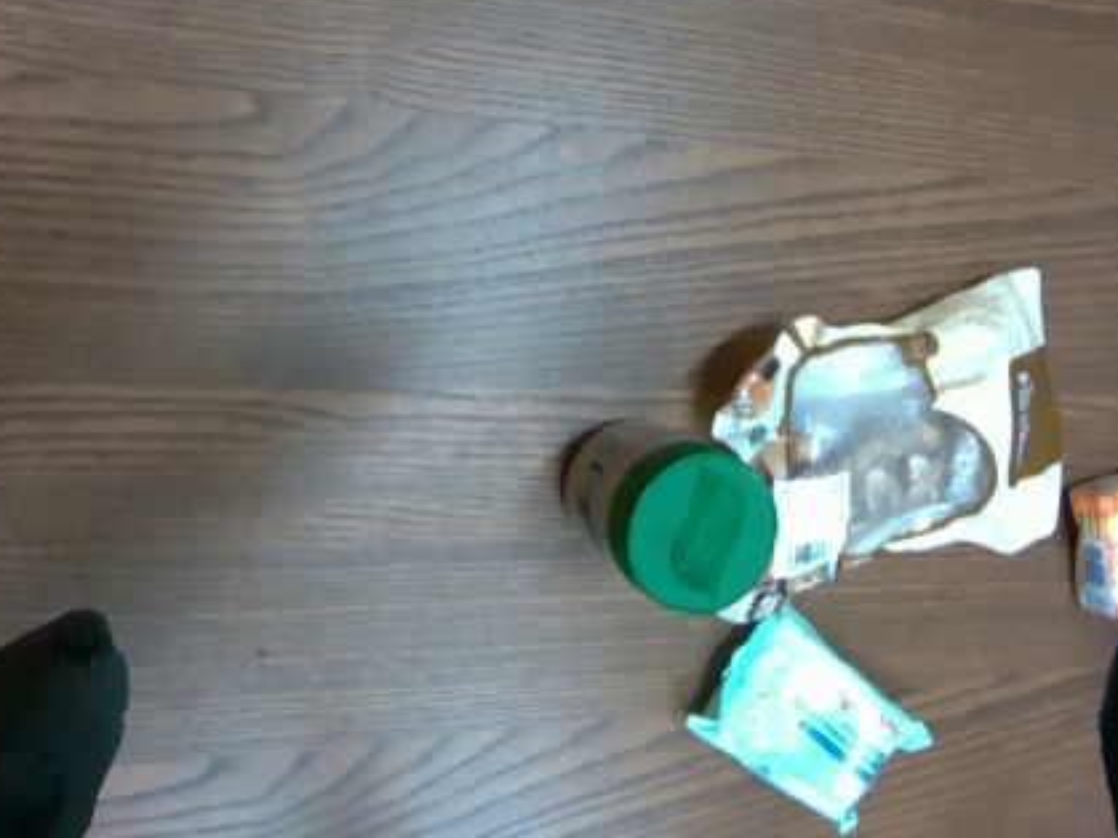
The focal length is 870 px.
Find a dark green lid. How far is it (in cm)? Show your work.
Location: (695, 527)
Opposite edges: (620, 491), (766, 564)
Size in pixels = √((766 − 620)² + (564 − 491)²) = 163 px
True size ≈ 6.6 cm
Depth = focal length × true size / size in pixels = 870 × 6.6 / 163 = 35.2 cm
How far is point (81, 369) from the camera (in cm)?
34.5
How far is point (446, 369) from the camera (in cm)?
38.9
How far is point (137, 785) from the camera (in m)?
0.36
